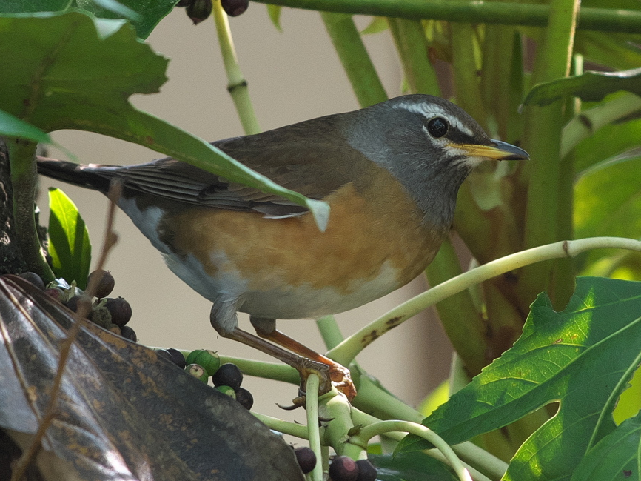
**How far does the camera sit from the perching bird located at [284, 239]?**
0.441 m

